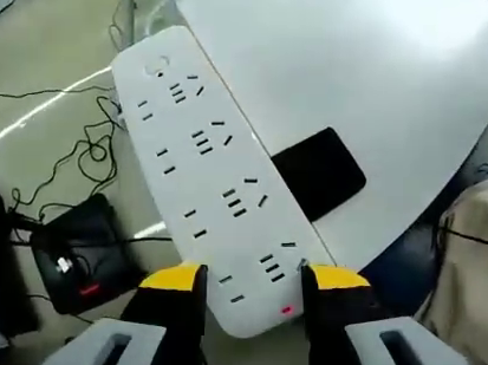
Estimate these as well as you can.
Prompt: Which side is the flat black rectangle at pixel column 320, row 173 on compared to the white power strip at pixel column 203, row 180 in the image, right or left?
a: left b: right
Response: b

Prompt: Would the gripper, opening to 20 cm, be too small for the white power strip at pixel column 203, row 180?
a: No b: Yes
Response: a

